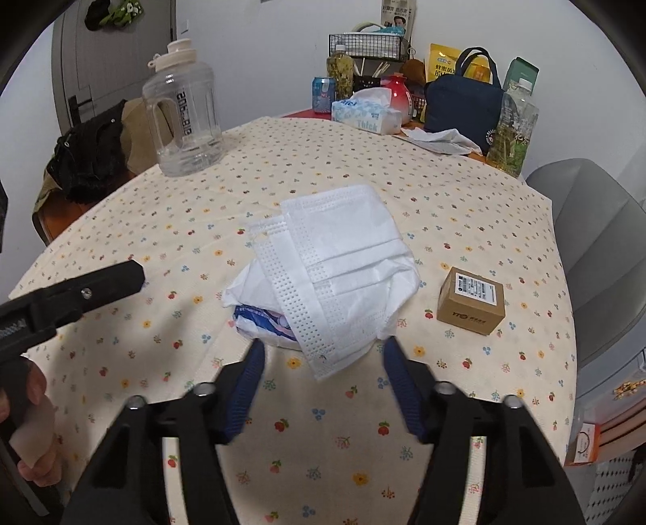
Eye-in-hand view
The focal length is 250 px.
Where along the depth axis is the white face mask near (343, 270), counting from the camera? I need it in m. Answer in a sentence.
The white face mask near (343, 270) lies at roughly 0.131 m from the camera.
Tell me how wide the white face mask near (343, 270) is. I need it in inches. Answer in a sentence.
The physical width of the white face mask near (343, 270) comes out to 3.1 in.
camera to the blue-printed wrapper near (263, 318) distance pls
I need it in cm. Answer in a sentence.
Seen from the camera, the blue-printed wrapper near (263, 318) lies at a depth of 14.4 cm.
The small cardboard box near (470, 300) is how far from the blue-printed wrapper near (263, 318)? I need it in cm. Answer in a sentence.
The actual distance between the blue-printed wrapper near (263, 318) and the small cardboard box near (470, 300) is close to 13.4 cm.
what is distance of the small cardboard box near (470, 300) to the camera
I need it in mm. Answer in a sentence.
In this image, the depth of the small cardboard box near (470, 300) is roughly 144 mm.
